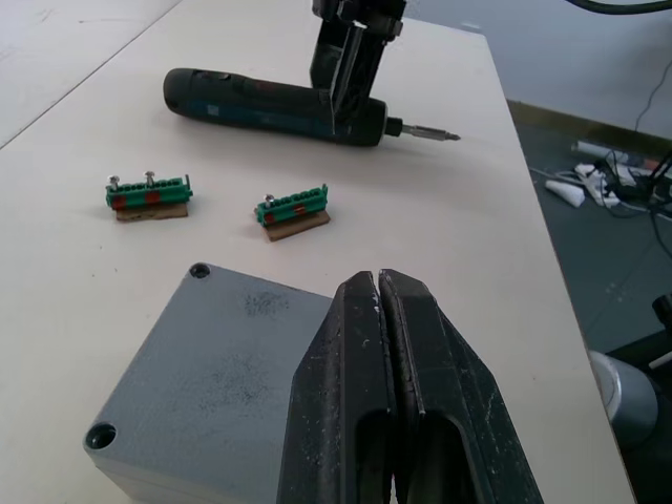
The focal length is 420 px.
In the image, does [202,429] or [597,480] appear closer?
[202,429]

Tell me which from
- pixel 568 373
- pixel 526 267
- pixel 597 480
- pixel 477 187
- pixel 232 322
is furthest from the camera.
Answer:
pixel 477 187

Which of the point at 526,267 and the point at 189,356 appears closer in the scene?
the point at 189,356

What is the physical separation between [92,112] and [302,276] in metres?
0.214

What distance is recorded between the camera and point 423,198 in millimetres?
297

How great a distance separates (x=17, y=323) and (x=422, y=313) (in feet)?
0.667

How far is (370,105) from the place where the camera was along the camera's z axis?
305mm

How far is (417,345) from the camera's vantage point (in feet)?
0.217

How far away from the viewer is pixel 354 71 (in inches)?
10.95

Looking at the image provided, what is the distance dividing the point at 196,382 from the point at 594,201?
5.974 ft

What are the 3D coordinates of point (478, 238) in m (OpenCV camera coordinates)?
(0.094, -0.008, 0.278)

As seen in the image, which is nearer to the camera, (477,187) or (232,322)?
(232,322)

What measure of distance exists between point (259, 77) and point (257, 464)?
34.1 cm

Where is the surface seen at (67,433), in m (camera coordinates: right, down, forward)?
(-0.109, 0.073, 0.164)

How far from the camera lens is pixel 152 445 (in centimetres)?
11.8

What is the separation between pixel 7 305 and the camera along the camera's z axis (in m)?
0.196

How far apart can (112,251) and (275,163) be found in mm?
125

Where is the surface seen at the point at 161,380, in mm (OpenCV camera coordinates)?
(-56, 41, 131)

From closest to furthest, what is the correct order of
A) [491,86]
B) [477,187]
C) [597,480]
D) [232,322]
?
1. [232,322]
2. [597,480]
3. [477,187]
4. [491,86]

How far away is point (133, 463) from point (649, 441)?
1.244 feet

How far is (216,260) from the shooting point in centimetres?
23.3

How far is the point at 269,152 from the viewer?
30.8cm

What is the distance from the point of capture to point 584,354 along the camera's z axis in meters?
0.227
